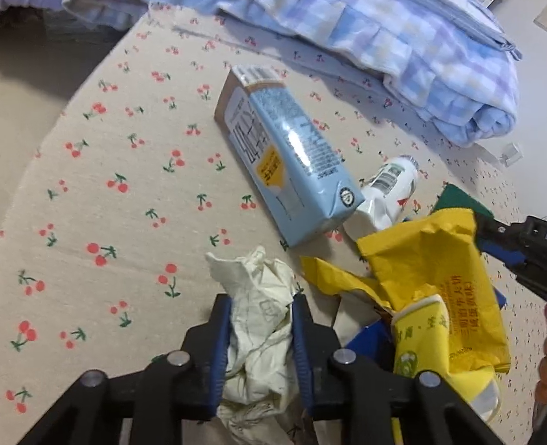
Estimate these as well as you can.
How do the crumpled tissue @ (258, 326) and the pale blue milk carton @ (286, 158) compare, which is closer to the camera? The crumpled tissue
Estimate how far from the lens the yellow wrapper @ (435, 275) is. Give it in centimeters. 14.6 centimeters
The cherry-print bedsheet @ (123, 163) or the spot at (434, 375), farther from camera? The cherry-print bedsheet @ (123, 163)
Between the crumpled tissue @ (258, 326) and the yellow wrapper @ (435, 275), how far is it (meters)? 0.107 meters
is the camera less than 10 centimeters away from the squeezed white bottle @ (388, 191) No
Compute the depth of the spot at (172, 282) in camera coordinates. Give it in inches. 5.8 inches
